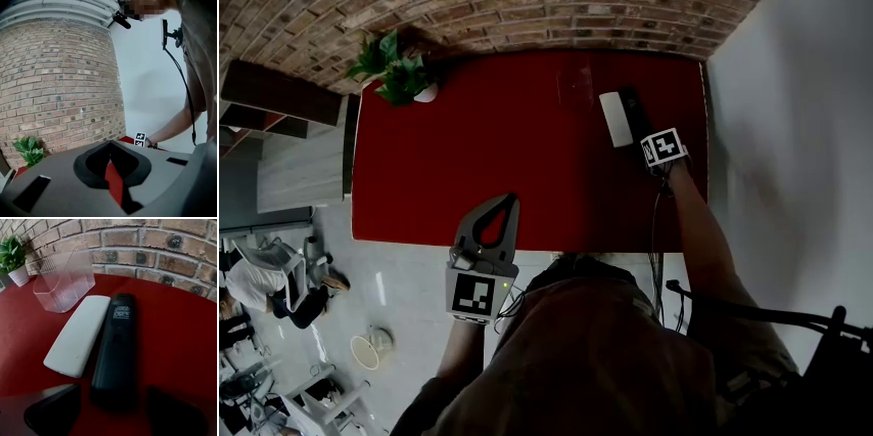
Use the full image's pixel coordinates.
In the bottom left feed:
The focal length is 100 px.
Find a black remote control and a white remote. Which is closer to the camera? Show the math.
Black remote control: pixel (116, 345), depth ~ 12.9 cm
White remote: pixel (76, 335), depth ~ 15.0 cm
Depths: 12.9 < 15.0
Closer: black remote control
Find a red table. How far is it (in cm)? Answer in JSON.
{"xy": [187, 335], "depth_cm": 14.7}
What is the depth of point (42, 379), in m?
0.127
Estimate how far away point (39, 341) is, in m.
0.169
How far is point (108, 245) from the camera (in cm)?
25.9
